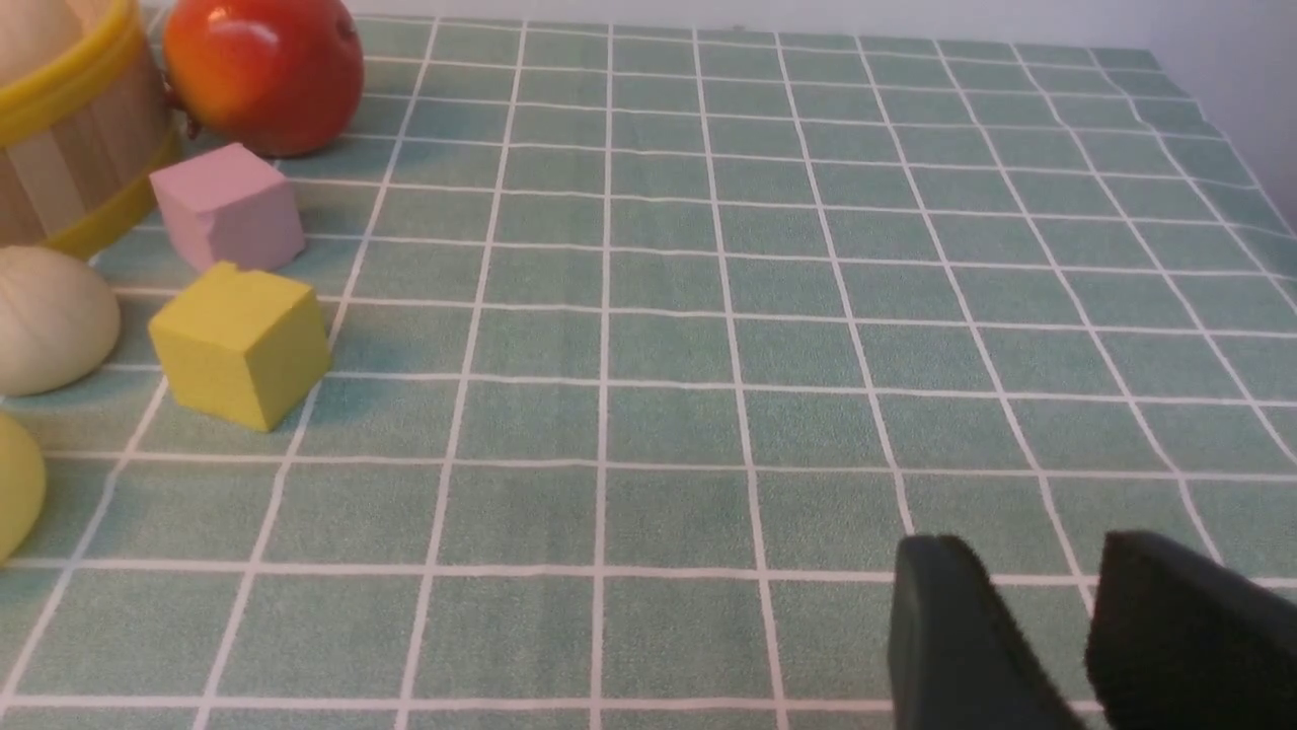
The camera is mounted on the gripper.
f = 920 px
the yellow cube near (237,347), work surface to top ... 36 mm.
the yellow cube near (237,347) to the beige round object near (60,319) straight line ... 64 mm.
